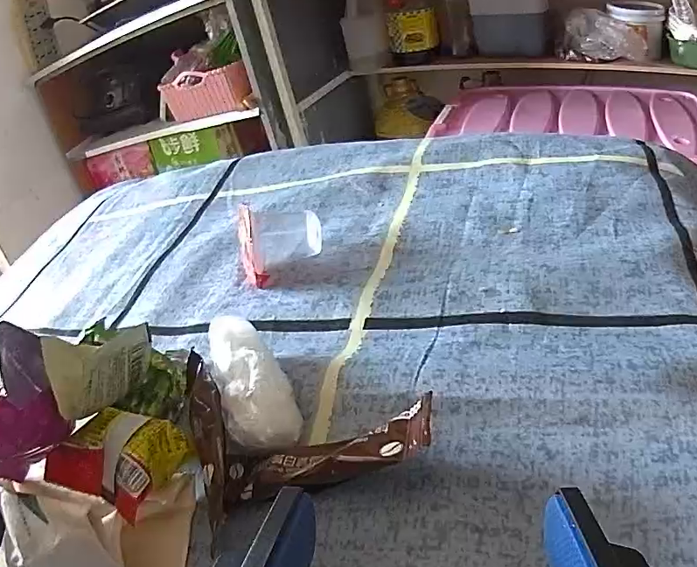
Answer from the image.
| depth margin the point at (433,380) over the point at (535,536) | 6 centimeters. |
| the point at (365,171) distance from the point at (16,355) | 27 centimeters. |
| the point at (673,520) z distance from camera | 13 centimeters. |
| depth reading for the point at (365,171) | 38 centimeters. |
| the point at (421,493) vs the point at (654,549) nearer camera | The point at (654,549). |
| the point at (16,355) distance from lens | 16 centimeters. |
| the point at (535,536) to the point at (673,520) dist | 4 centimeters. |
